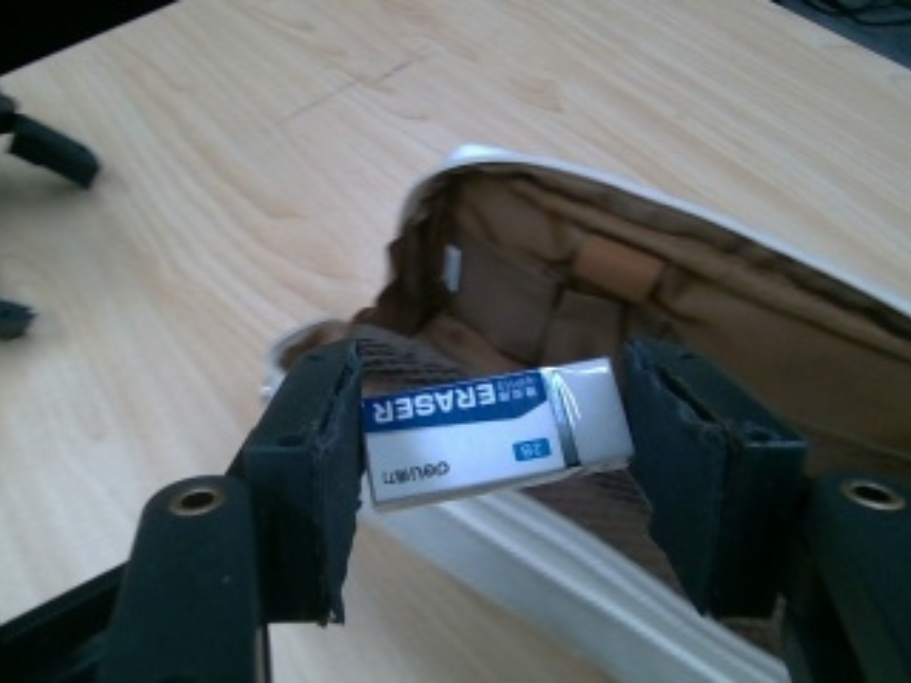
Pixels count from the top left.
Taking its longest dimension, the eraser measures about 1.5in.
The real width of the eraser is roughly 0.6in.
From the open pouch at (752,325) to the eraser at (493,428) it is 5.2in.
